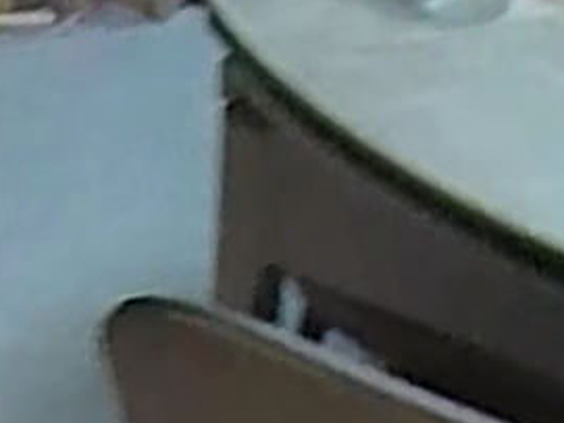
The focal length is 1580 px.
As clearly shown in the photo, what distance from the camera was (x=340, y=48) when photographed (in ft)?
3.57

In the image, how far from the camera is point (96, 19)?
8.317 feet

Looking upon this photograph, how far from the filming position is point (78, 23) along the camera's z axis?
100.80 inches

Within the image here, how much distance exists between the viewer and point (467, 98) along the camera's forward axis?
1079 millimetres

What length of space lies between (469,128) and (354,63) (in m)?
0.10

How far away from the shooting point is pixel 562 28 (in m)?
1.13

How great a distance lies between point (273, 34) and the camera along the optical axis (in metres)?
1.08

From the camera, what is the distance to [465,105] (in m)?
1.08

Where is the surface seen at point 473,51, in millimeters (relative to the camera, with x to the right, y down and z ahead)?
(135, -113, 1119)

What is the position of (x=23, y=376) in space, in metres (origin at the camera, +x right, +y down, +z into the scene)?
(-0.314, 0.200, 1.918)

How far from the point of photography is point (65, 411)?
1.86 meters

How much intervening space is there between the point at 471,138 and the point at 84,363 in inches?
38.73

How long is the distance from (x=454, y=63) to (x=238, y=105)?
0.18 meters

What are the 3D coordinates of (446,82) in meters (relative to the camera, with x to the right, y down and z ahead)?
(0.113, -0.089, 1.094)

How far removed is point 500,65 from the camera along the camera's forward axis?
1.10 m
